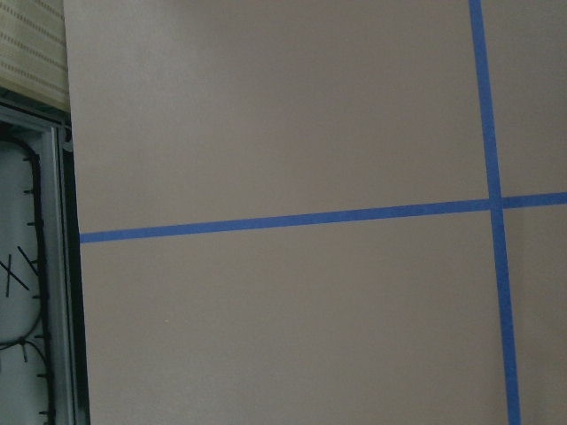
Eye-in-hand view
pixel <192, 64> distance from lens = 40.1 centimeters
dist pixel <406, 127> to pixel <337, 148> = 6.3 centimeters
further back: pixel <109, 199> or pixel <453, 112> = pixel <109, 199>
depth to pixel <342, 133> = 37.5 centimeters
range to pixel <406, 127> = 36.6 centimeters
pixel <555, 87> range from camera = 34.5 centimeters
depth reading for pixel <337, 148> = 37.6 centimeters
